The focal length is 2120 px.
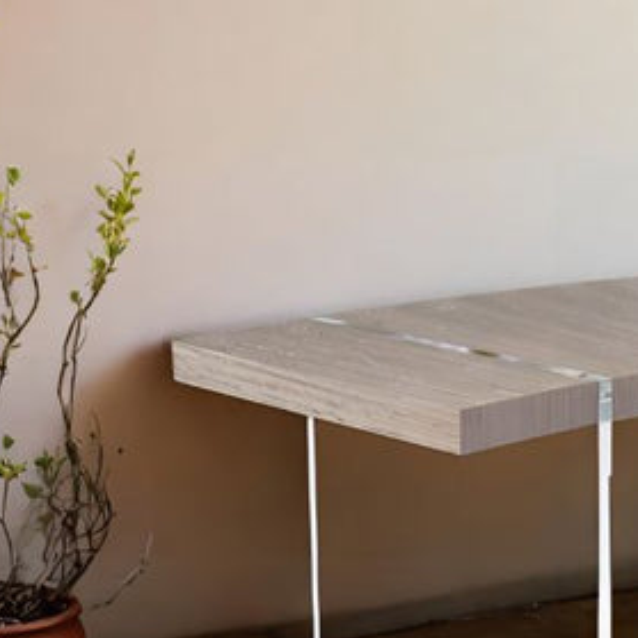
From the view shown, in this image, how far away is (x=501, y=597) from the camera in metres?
3.74

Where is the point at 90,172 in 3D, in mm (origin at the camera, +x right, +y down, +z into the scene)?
(-351, -225, 3285)

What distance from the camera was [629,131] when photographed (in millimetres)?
3725

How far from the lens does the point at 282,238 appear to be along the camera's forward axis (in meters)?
3.45

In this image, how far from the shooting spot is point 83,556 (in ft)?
11.1

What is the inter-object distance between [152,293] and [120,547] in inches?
16.0

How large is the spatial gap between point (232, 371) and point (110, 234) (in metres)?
0.28

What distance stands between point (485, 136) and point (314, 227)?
14.0 inches

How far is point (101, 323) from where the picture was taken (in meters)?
3.33

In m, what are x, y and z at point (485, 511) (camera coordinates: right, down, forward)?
(0.29, 0.33, 3.70)

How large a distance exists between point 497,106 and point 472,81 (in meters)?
0.07

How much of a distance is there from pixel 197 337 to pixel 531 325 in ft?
1.72

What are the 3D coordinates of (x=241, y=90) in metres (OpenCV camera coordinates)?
(-0.12, -0.36, 3.38)

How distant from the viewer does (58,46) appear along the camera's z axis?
324 centimetres

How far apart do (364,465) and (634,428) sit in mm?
547

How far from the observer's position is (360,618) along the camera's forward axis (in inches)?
142

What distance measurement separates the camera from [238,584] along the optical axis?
138 inches

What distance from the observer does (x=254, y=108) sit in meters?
3.39
